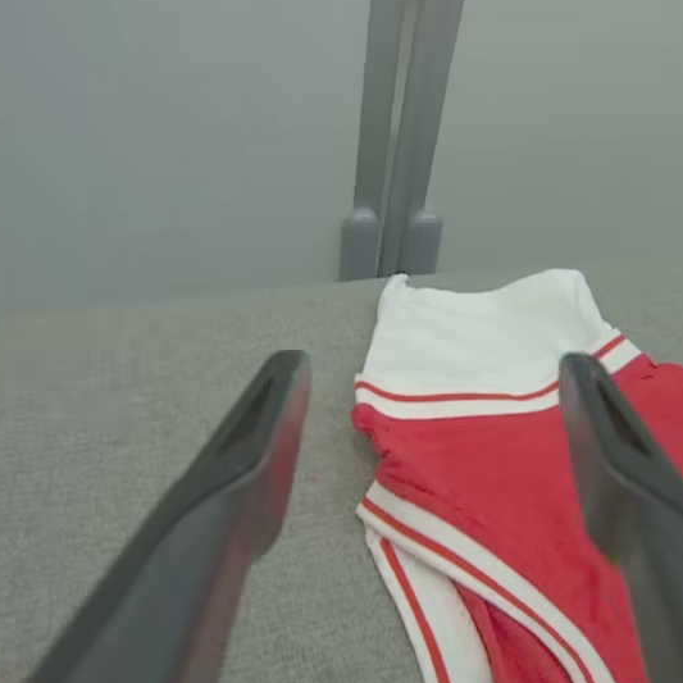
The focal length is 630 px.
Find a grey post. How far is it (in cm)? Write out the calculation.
Position in the image: (409, 91)
Endpoints: (363, 84), (445, 93)
Size in the image = √((445 − 363)² + (93 − 84)²) = 82 px
Physical size ≈ 7.9 cm
Distance = focal length × physical size ÷ size in the image = 630 × 7.9 ÷ 82 = 60.7 cm
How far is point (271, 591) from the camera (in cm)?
21.7
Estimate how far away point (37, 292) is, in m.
0.61
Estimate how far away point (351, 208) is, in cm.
66.4
